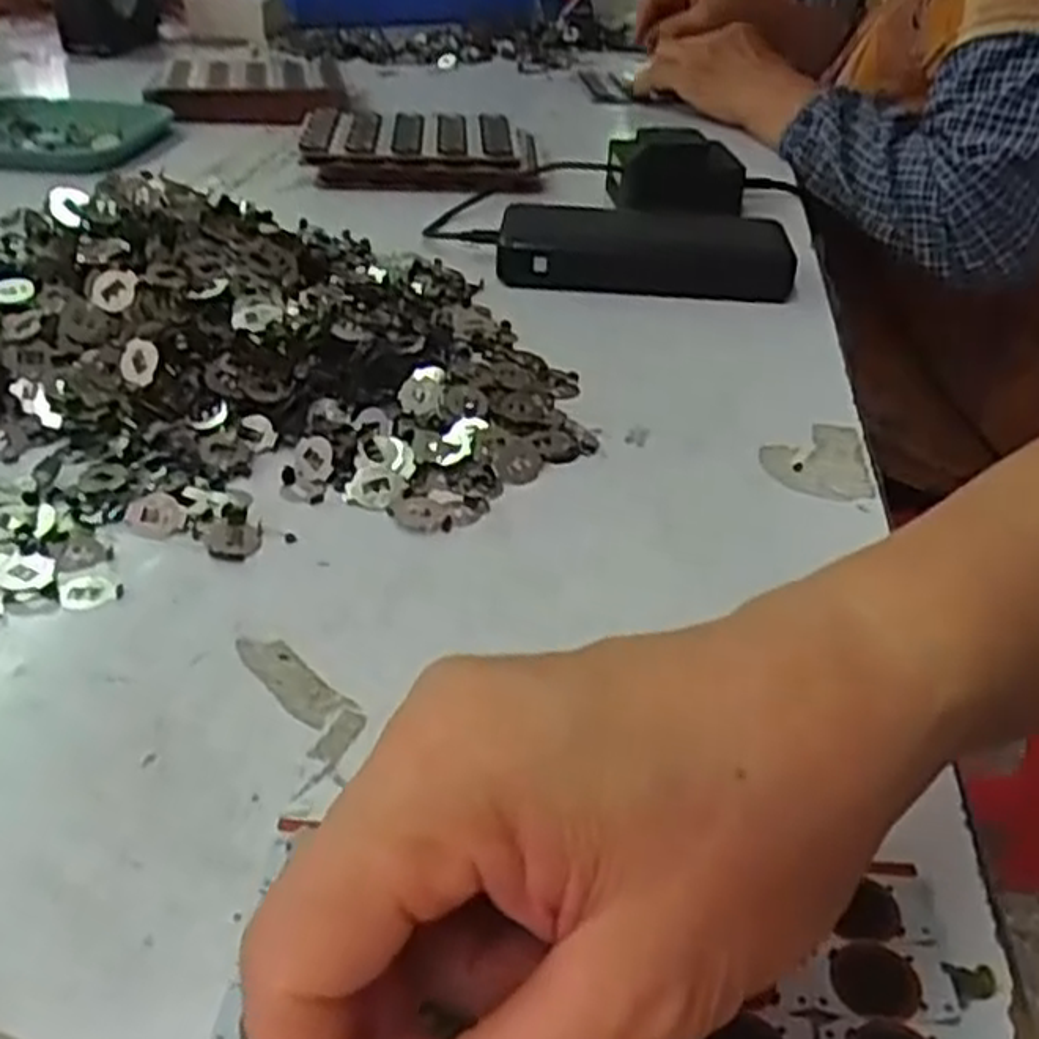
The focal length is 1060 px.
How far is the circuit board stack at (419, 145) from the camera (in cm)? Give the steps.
Opposite edges: (298, 148), (538, 154)
Physical size ≈ 16.1 cm
Size in the image = sqrt((538 - 298)^2 + (154 - 148)^2) = 240 px
Depth = focal length * physical size / size in the image = 1060 * 16.1 / 240 = 71.1 cm
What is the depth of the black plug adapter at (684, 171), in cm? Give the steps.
Opposite edges: (607, 163), (746, 170)
Physical size ≈ 8.7 cm
Size in the image = sqrt((746 - 607)^2 + (170 - 163)^2) = 139 px
Depth = focal length * physical size / size in the image = 1060 * 8.7 / 139 = 66.3 cm
